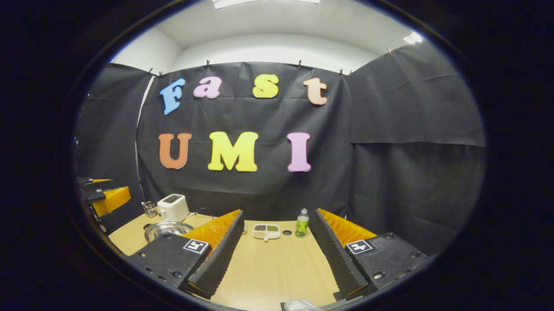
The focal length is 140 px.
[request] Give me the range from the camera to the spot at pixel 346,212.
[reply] 981 mm
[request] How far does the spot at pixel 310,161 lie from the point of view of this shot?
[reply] 997 mm
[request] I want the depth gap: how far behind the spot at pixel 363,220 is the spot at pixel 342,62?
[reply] 278 mm
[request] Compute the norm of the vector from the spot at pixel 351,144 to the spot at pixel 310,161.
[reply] 366 mm
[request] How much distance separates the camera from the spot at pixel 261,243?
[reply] 592 mm
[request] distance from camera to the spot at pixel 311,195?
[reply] 1003 mm
